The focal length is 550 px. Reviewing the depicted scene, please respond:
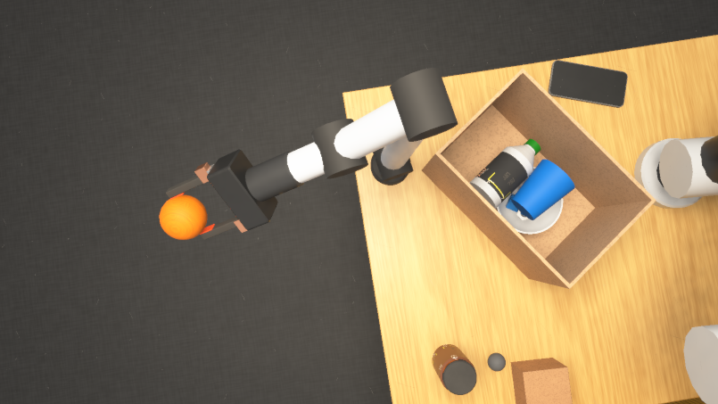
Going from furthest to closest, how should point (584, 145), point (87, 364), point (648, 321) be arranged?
point (87, 364) → point (648, 321) → point (584, 145)

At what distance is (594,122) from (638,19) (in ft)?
2.919

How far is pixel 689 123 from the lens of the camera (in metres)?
1.100

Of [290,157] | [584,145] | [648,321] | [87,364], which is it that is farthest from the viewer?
[87,364]

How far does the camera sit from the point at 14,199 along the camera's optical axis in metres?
1.737

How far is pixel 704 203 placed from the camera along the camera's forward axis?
3.572 ft

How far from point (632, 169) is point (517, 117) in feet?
0.880

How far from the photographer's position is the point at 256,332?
170.3 centimetres

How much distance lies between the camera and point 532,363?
3.423 feet

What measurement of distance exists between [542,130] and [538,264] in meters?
0.255

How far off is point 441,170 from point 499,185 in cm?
11.9

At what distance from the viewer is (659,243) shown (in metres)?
1.084

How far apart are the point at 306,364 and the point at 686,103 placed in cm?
122.8

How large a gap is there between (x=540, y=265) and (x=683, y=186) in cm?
30.0

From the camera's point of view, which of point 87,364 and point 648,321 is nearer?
point 648,321

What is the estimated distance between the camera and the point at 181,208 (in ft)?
2.665

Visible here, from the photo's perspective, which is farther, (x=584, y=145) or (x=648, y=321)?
(x=648, y=321)

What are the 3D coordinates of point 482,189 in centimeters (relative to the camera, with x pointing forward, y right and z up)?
(98.6, 22.1, 2.2)

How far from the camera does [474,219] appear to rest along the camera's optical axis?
3.445 ft

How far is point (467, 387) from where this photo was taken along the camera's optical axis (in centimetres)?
93.2

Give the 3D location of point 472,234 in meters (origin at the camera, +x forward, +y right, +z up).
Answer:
(1.089, 0.224, -0.065)

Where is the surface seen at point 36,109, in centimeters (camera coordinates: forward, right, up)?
(175.5, -100.4, 28.9)
